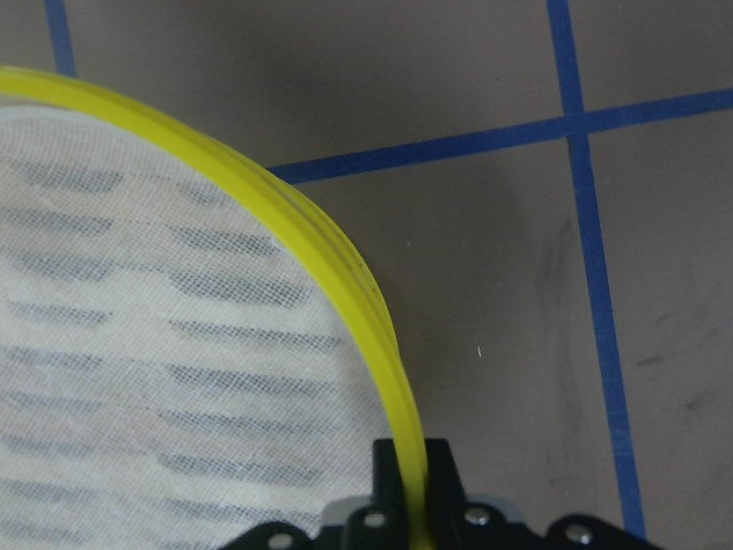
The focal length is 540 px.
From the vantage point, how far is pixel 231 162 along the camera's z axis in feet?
0.397

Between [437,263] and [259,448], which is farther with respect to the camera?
[437,263]

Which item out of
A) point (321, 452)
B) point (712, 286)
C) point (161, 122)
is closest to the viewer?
point (161, 122)

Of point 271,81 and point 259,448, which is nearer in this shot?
point 259,448

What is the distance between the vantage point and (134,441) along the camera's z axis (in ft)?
0.556

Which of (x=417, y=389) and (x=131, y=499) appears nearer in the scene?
(x=131, y=499)

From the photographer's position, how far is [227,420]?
0.167 m

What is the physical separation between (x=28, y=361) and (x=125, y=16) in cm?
18.1

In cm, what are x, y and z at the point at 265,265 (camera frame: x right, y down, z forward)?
(-2.9, -0.3, 15.7)

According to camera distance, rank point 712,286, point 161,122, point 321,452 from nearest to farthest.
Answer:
point 161,122 → point 321,452 → point 712,286

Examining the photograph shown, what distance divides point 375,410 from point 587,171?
0.169m

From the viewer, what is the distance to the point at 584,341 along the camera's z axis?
0.849 feet

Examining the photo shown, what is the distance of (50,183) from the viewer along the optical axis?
15.5 cm

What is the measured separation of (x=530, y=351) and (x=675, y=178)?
0.108 metres

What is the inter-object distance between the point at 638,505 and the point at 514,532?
0.635 ft

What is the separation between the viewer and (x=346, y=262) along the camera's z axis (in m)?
0.131

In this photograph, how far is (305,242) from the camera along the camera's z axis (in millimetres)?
122

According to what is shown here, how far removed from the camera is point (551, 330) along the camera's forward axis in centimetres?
25.9

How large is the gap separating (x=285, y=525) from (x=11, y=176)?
0.125 m

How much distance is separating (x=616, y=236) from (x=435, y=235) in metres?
0.087

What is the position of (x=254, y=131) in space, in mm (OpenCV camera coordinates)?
(-55, -70, 262)

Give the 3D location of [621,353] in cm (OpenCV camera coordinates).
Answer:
(12.4, 3.8, 25.8)

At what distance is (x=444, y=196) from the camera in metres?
0.259
